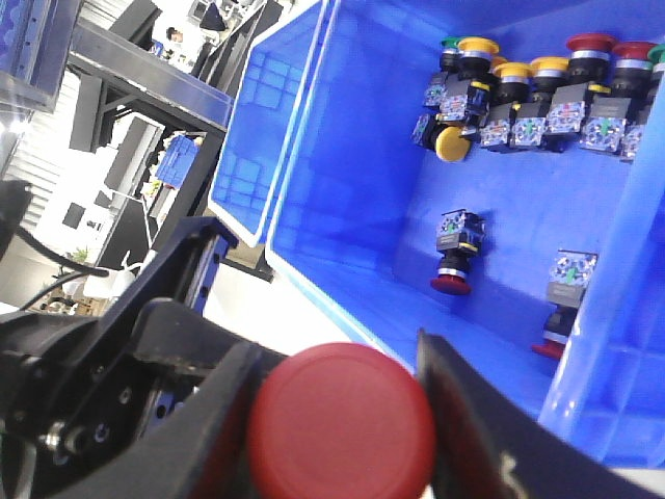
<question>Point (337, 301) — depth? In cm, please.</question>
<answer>40.7 cm</answer>
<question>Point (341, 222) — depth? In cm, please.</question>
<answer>59.5 cm</answer>
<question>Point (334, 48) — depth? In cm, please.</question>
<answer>55.3 cm</answer>
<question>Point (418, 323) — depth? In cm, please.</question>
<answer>42.6 cm</answer>
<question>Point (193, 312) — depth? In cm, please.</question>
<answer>17.2 cm</answer>
